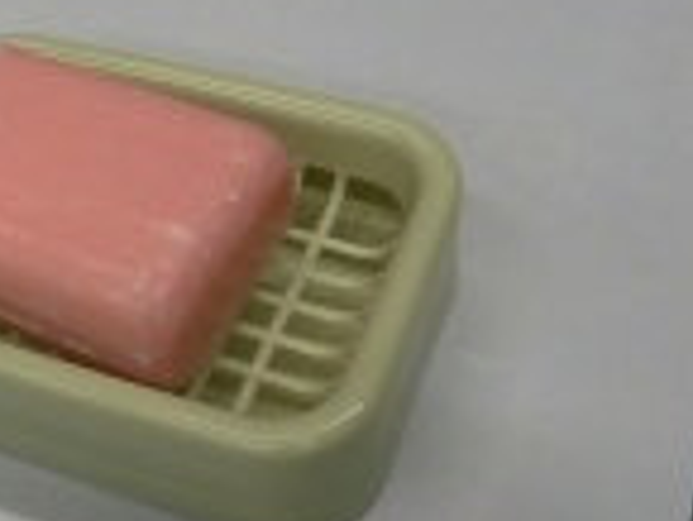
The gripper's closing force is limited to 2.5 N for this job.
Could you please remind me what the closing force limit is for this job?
The closing force limit is 2.5 N.
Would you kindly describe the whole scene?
A pink bar rests in a pale green-tan rectangular dish with rounded corners and a slotted grid inside. The dish sits on a plain light grey surface, and its left side runs out of view.
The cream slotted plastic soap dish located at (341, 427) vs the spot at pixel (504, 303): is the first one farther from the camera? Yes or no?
No.
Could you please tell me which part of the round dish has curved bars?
The dish is rectangular, not round.
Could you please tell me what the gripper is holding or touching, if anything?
Nothing that can be seen.
